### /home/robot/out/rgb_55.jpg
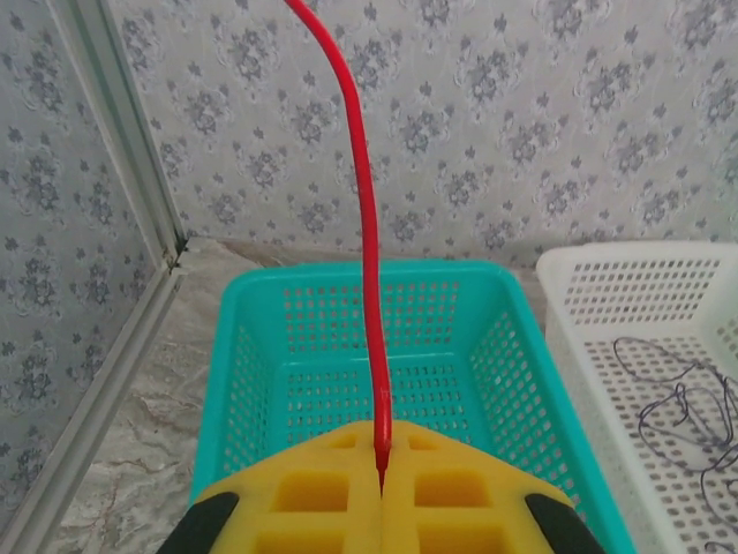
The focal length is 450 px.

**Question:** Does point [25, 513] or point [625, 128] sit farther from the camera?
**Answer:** Point [625, 128].

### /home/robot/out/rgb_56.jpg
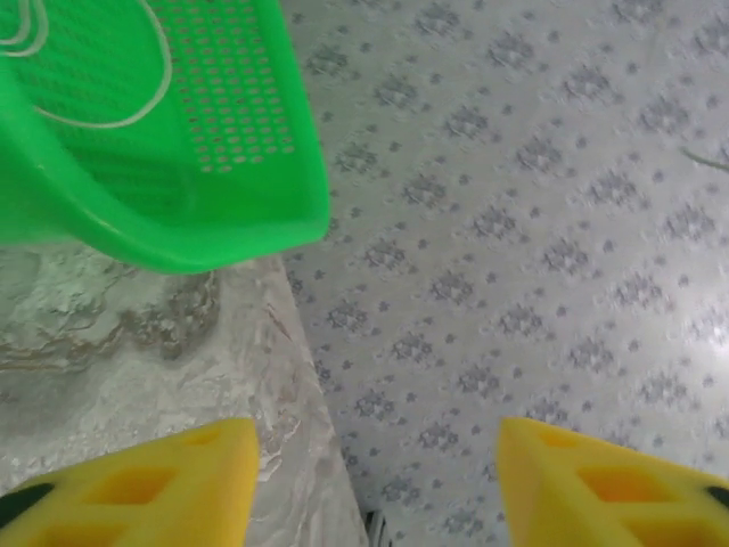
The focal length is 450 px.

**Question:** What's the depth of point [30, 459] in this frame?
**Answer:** ~6.7 inches.

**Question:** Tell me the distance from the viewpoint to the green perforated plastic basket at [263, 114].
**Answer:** ~12.7 inches.

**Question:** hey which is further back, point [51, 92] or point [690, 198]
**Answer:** Point [690, 198].

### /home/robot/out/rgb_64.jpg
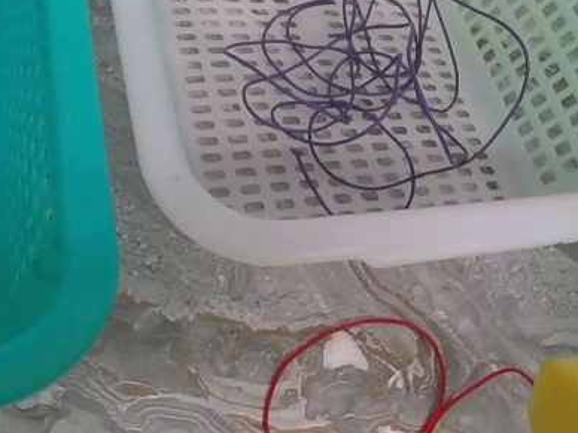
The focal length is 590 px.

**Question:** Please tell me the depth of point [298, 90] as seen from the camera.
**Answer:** ~12.6 inches.

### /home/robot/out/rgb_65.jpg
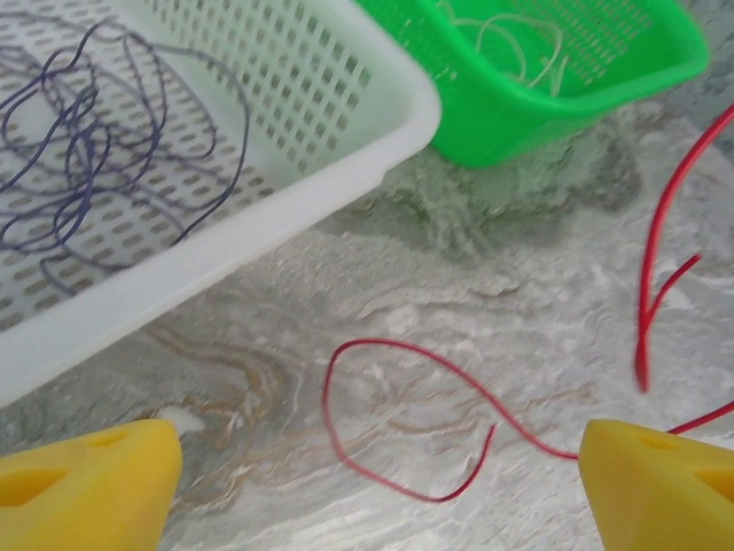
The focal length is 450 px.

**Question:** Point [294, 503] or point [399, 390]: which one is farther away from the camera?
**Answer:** Point [399, 390].

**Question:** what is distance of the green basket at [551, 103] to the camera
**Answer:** ~9.8 inches.

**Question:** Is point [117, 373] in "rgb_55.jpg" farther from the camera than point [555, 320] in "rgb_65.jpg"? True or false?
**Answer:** True.

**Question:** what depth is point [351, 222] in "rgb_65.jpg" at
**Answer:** ~11.5 inches.

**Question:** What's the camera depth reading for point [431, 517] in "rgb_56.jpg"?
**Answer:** ~22.0 inches.

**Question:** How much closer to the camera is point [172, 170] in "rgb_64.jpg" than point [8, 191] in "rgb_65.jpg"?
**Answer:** 2.5 inches.

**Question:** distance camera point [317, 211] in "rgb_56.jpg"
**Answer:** ~12.0 inches.

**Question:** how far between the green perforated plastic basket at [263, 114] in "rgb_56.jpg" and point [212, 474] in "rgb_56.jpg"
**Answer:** ~11.7 inches.

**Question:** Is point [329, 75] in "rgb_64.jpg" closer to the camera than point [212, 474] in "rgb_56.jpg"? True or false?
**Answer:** False.

